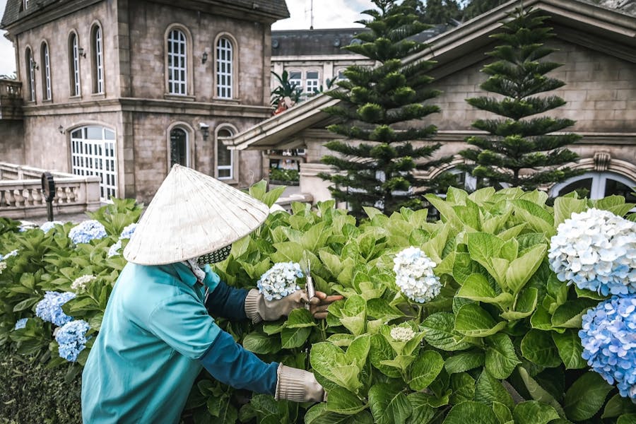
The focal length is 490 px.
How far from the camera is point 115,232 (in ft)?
12.4

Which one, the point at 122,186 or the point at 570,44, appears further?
the point at 122,186

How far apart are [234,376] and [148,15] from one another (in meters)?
18.1

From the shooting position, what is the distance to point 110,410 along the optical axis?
2.13m

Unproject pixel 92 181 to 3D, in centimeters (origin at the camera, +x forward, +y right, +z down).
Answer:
(1455, -671, -89)

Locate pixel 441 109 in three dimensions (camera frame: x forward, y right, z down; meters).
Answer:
(9.77, 2.46, -2.05)

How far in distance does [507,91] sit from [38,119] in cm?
2122

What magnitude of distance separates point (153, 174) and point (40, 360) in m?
15.7

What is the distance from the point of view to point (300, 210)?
3.23 m

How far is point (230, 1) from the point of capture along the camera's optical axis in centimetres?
1855

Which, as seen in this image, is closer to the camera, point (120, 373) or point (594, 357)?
point (594, 357)

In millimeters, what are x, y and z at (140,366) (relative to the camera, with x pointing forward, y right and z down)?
(2072, -749, 653)

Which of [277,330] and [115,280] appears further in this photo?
[115,280]

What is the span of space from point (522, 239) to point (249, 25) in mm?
20009

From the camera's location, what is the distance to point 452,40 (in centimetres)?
883

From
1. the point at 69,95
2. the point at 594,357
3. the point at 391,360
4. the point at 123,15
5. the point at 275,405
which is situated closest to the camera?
the point at 594,357

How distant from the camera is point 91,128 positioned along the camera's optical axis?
1908 centimetres

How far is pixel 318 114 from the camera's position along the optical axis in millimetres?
10367

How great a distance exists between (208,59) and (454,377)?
63.1ft

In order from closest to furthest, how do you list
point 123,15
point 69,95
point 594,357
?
point 594,357 → point 123,15 → point 69,95

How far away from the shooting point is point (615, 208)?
1.73 metres

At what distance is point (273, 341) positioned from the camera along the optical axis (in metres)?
2.17

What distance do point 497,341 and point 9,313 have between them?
10.5ft
